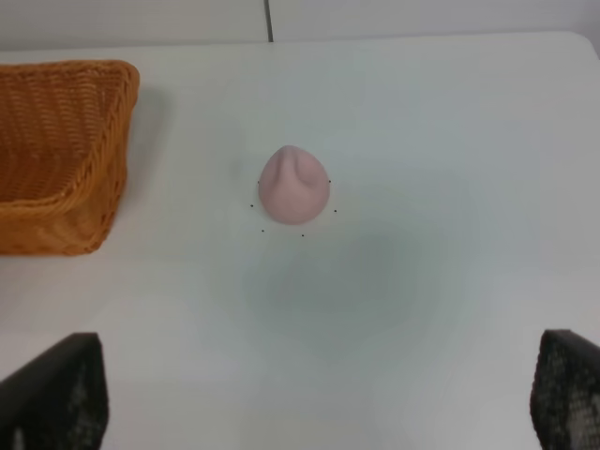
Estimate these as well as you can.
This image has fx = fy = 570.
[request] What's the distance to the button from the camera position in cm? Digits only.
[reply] Not found
[request] Find the basket. Give the pixel, then the depth in cm.
[reply] (61, 155), 56.9 cm
[request] between the surface at (463, 420) and the peach which is further from camera
[reply] peach
